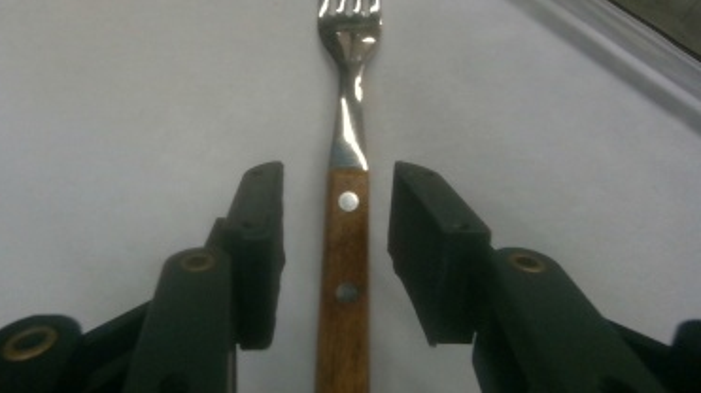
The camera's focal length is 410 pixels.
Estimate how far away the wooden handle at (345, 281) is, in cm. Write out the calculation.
Physical span ≈ 1.1 cm
Endpoints: (322, 281), (367, 281)
Apparent span = 367 - 322 = 45 px
Distance from the camera = focal length * physical span / apparent span = 410 * 1.1 / 45 = 10.0 cm
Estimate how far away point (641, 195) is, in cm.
13.8
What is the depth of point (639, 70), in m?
0.151
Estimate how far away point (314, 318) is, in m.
0.131
